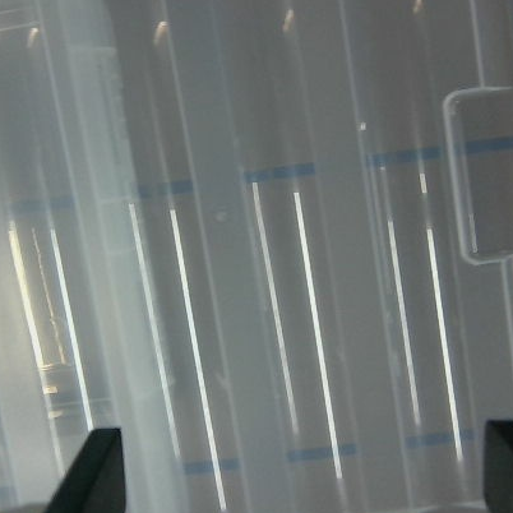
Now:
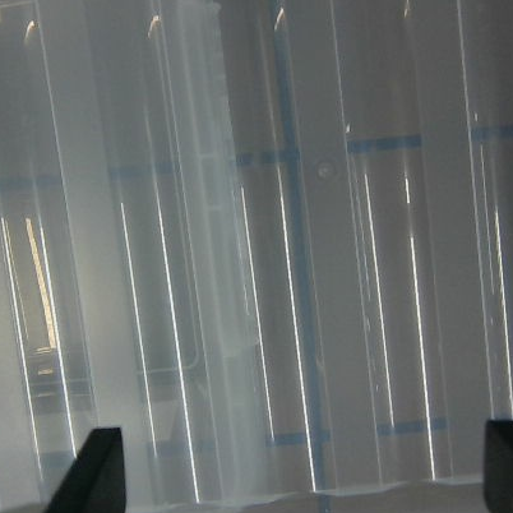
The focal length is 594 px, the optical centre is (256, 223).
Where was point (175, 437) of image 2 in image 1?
hidden
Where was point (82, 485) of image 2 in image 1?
on the gripper
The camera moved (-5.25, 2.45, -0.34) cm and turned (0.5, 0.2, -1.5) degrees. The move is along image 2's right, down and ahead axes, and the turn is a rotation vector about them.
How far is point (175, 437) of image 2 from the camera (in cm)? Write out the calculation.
Match in image 1: hidden, so can't triangulate
Depth ≈ 50.4 cm
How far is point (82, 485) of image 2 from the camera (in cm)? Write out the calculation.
Match in image 1: it moves with the camera, so can't triangulate
Depth ≈ 11.8 cm
